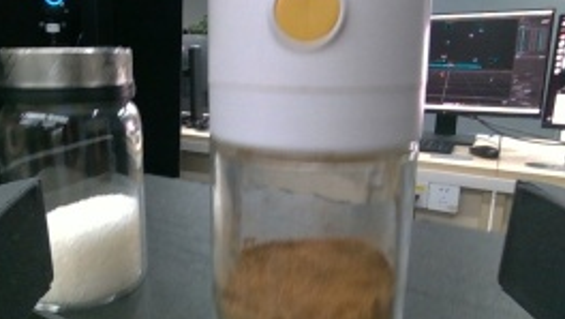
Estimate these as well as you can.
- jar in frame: Y.
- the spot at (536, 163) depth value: 1.50 m.
